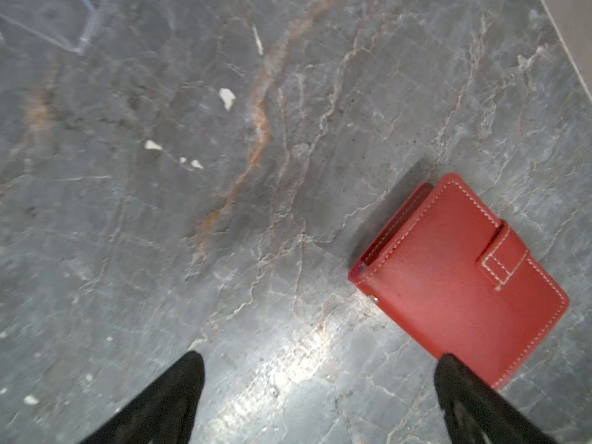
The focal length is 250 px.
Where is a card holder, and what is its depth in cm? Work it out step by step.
Position in the image: (458, 276)
Edges: (392, 218), (536, 346)
Apparent size = sqrt((536 - 392)^2 + (346 - 218)^2) = 193 px
True size: about 11.3 cm
Distance = focal length * true size / apparent size = 250 * 11.3 / 193 = 14.6 cm
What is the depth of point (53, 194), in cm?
13.4
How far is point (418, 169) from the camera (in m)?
0.15
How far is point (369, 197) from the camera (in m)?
0.15
